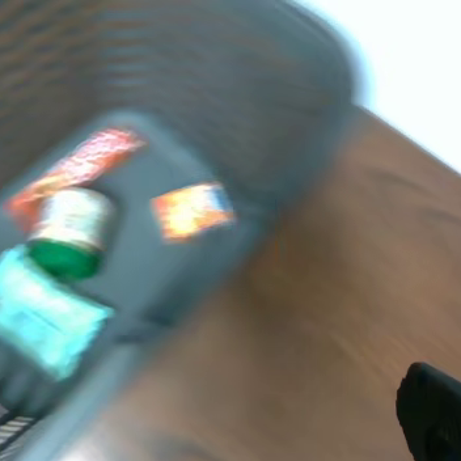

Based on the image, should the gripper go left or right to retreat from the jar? right
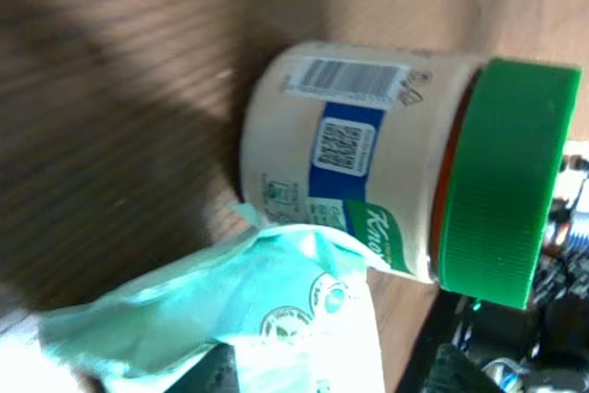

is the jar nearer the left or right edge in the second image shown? right
